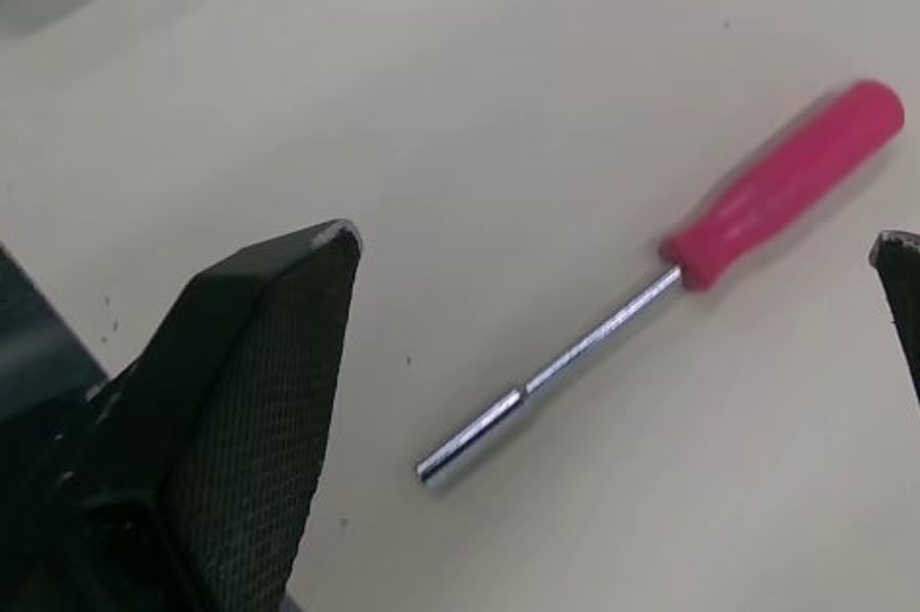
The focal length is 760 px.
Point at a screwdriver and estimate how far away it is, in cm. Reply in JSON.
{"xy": [800, 172], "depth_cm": 21.3}
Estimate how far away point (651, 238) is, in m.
0.217
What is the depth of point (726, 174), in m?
0.225
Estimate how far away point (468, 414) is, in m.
0.198
